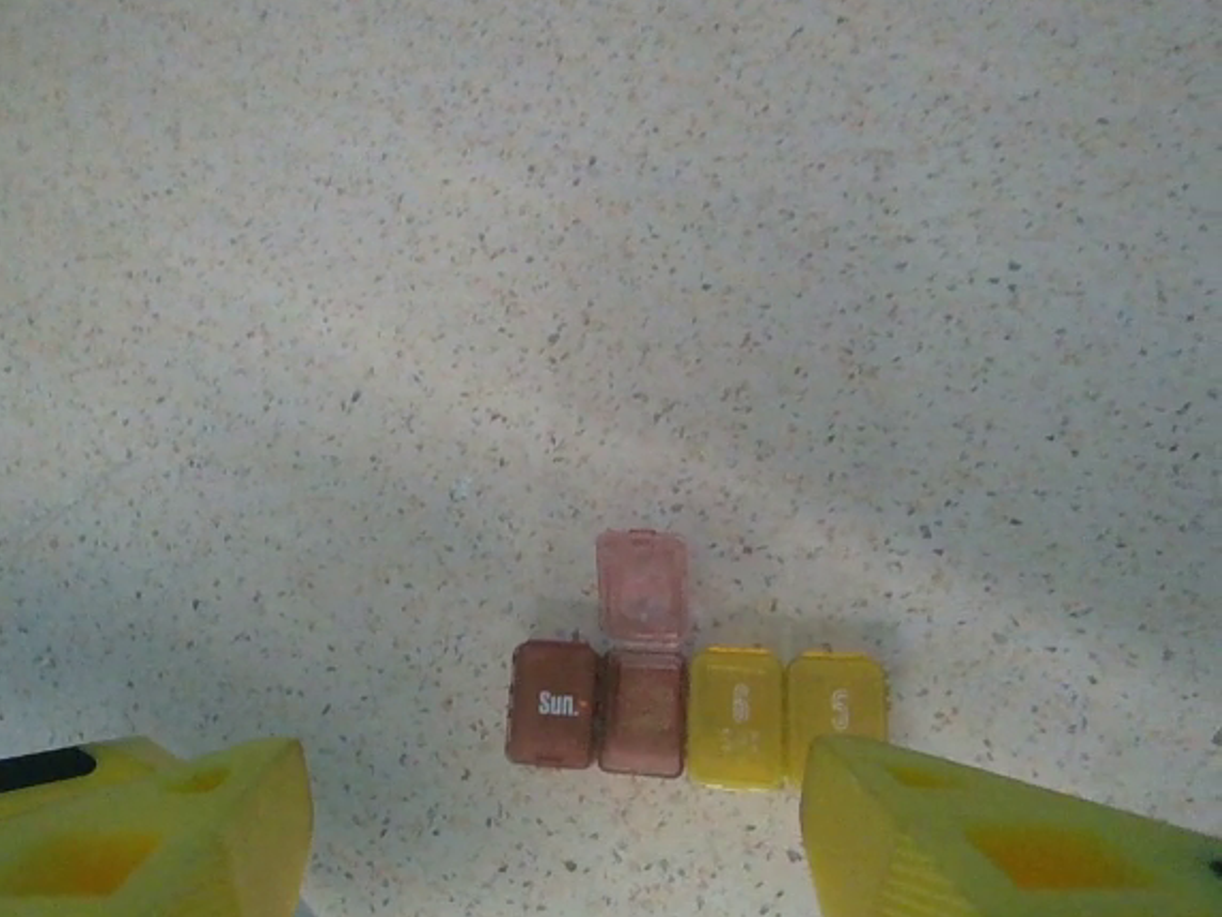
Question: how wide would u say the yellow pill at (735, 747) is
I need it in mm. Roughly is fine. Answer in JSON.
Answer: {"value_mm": 27}

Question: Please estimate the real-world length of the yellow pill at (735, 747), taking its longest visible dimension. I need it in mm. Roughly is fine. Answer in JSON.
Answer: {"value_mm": 41}

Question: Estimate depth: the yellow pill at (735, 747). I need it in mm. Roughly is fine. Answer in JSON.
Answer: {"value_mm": 250}

